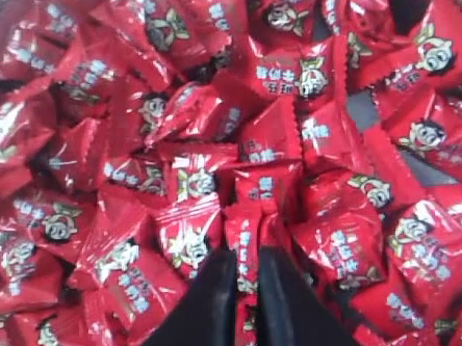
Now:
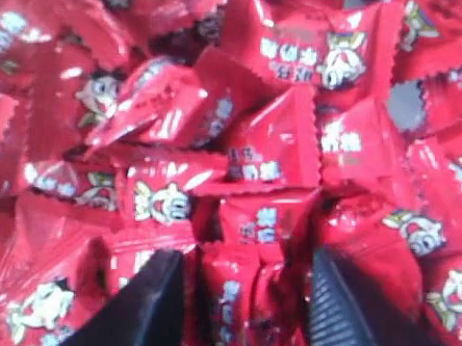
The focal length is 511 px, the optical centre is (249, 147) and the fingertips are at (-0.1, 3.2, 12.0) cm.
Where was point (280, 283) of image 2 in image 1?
[277, 228]
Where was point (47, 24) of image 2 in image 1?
[119, 66]
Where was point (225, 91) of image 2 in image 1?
[234, 102]
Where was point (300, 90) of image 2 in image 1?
[284, 99]
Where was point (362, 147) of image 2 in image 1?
[329, 134]
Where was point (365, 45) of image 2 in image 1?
[325, 65]
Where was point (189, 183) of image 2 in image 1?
[213, 167]
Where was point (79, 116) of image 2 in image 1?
[140, 126]
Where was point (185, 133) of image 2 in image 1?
[209, 130]
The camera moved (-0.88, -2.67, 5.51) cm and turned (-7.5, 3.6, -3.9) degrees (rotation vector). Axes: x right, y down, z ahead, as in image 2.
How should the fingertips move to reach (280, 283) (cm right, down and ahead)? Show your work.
In image 1: (277, 228)
Lens distortion: small
With the camera's turn undone = (277, 228) rotated by (7.5, -3.6, 3.9) degrees = (241, 161)
Shift in y = 161 − 283 = -122 px
Pixels from centre = 161 − 147 = 14 px
Depth = (focal length × move down − pixels from centre × move ahead) / shift = (511 × (-2.67) − 14 × 5.51) / (-122) = (-1364.37 − 77.14) / (-122) = -1441.51 / (-122) = 11.8 cm
Right of the camera = (x − centre x) × depth / focal length = (280 − 249) × 11.8 / 511 = 0.7 cm
Down from the camera = (y − centre y) × depth / focal length = (283 − 147) × 11.8 / 511 = 3.1 cm
Offset = (right, down, depth) − fingertips = (0.7, 3.1, 11.8) − (-0.1, 3.2, 12.0) = (0.8, -0.1, -0.2) cm
Would the fingertips close on that exact spot? yes
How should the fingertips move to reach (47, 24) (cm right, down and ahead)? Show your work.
In image 1: (119, 66)
Lens distortion: small
With the camera's turn undone = (119, 66) rotated by (7.5, -3.6, 3.9) degrees = (88, -17)
Shift in x = 88 − 47 = 41 px
Pixels from centre = 88 − 249 = -161 px
Depth = (focal length × move right − pixels from centre × move ahead) / shift = (511 × (-0.88) − (-161) × 5.51) / 41 = (-449.68 − (-887.11)) / 41 = 437.43 / 41 = 10.7 cm
Right of the camera = (x − centre x) × depth / focal length = (47 − 249) × 10.7 / 511 = -4.2 cm
Down from the camera = (y − centre y) × depth / focal length = (24 − 147) × 10.7 / 511 = -2.6 cm
Offset = (right, down, depth) − fingertips = (-4.2, -2.6, 10.7) − (-0.1, 3.2, 12.0) = (-4.1, -5.8, -1.3) cm
Would the fingertips close on that exact spot? no
